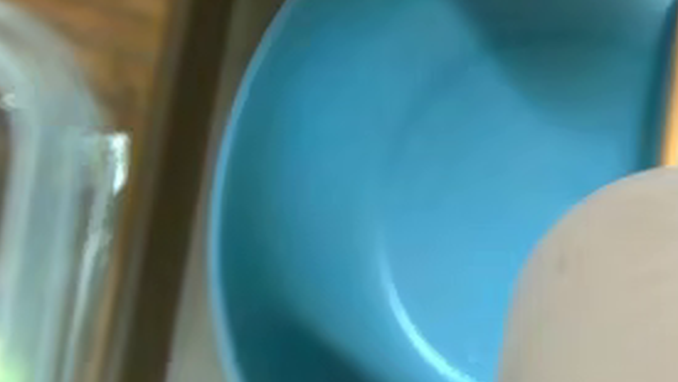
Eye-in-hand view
[request] How far is the spot at pixel 166,67 to the spot at pixel 361,220 in cm? Tell me briefly.
[reply] Close to 6.8 cm.
[request] How far apart, point to point, are the spot at pixel 82,193 and the spot at pixel 8,16 in cm? Tell me briefly.
[reply] Just about 5.2 cm.
[request] What's the camera depth reading for the spot at pixel 361,220 in cm? Tell me briefly.
[reply] Estimated at 23.0 cm.
[request] How far does the spot at pixel 319,333 lie from the point of view of this shot in cm? Tell me briefly.
[reply] The camera is 22.6 cm from the spot at pixel 319,333.
[request] Compute the depth of the spot at pixel 262,358 in camera coordinates. (in cm) Tell me briefly.
[reply] About 20.0 cm.
[request] is the camera less than 30 cm away from the spot at pixel 166,67
[reply] yes
[request] i need the depth for the spot at pixel 454,375
(in cm) Tell me briefly.
[reply] It's about 23.8 cm away.
[request] From the spot at pixel 319,333, how far is the spot at pixel 262,358 in cm? Tell me briefly.
[reply] Just about 2.9 cm.
